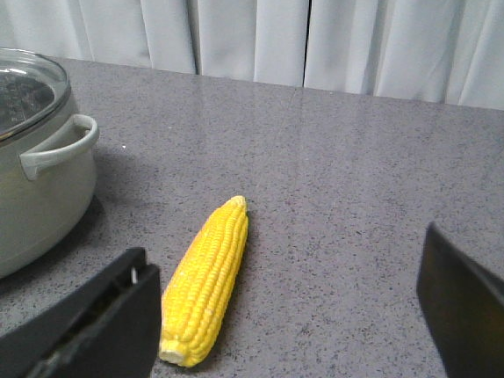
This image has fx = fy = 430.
jaw tips to the pot at column 47, row 169 forward along the approach axis: 23.4 centimeters.
hand lateral shift for the pot at column 47, row 169: 19.5 centimeters to the left.
